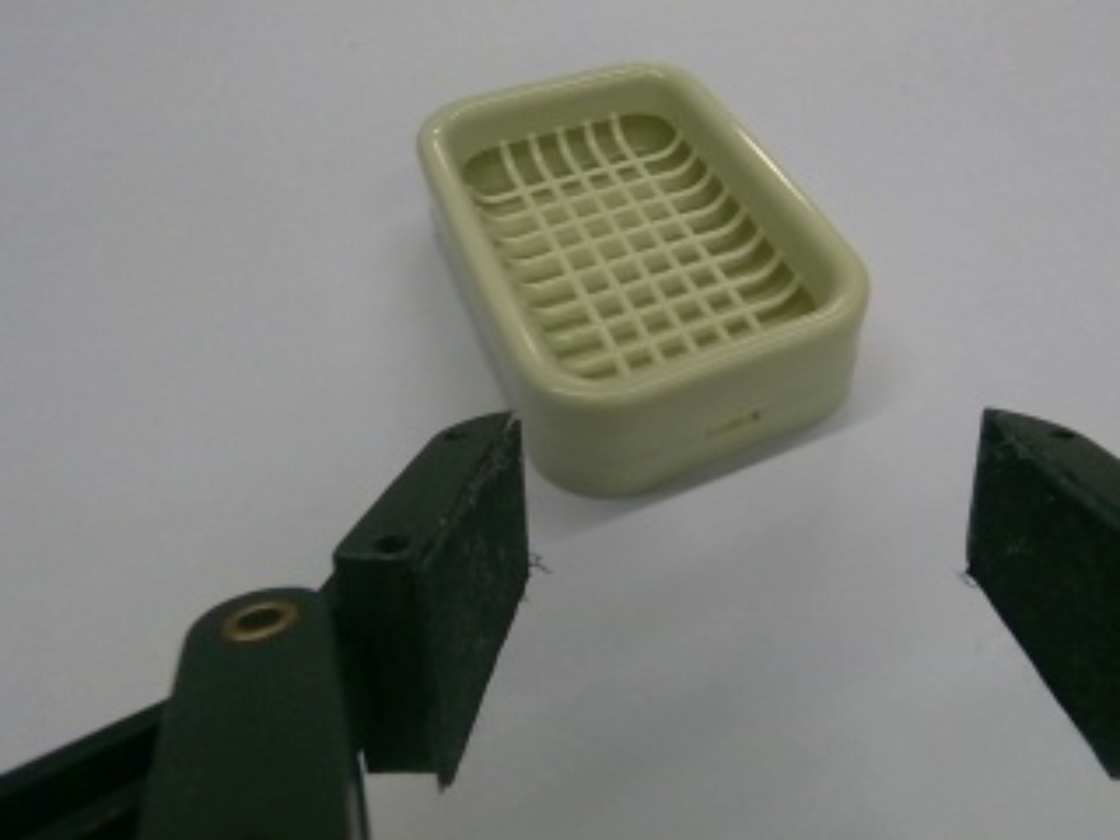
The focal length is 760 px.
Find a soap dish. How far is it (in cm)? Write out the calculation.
Pixel: (638, 264)
Edges: (481, 332), (803, 196)
Apparent size = sqrt((803 - 481)^2 + (332 - 196)^2) = 350 px
Actual size: about 8.7 cm
Depth = focal length * actual size / apparent size = 760 * 8.7 / 350 = 18.9 cm
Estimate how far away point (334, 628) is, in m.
0.067
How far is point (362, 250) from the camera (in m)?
0.226
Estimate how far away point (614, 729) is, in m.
0.146
